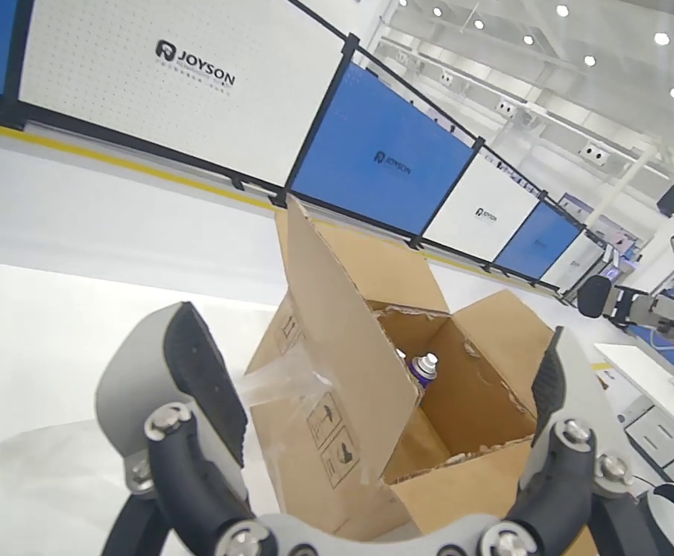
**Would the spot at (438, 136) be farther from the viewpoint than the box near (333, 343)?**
Yes.

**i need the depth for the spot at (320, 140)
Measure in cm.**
Roughly 261.8 centimetres.

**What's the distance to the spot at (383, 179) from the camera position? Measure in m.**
Roughly 3.003 metres.

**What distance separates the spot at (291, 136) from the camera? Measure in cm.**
Roughly 251.8 centimetres.

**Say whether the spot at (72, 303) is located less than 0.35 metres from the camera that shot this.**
No.

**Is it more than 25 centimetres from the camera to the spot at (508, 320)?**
Yes.

